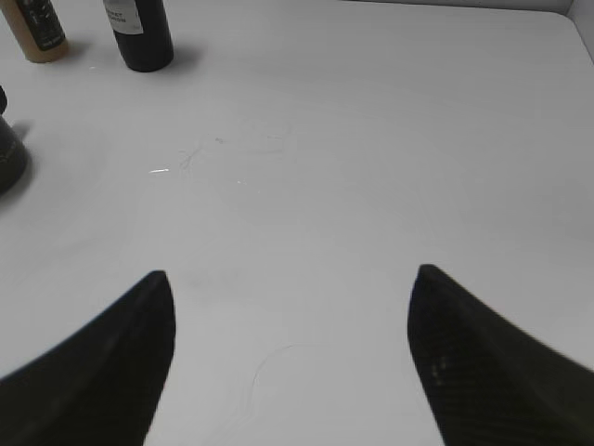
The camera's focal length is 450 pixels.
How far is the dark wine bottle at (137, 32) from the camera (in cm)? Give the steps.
True span ≈ 5.6 cm
Edges: (116, 38), (167, 26)
Span in pixels = √((167 − 116)² + (38 − 26)²) = 52 px
Distance from the camera = focal length × true span ÷ span in pixels = 450 × 5.6 ÷ 52 = 48.5 cm
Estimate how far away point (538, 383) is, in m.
0.070
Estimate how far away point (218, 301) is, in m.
0.344
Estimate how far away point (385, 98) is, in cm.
49.6
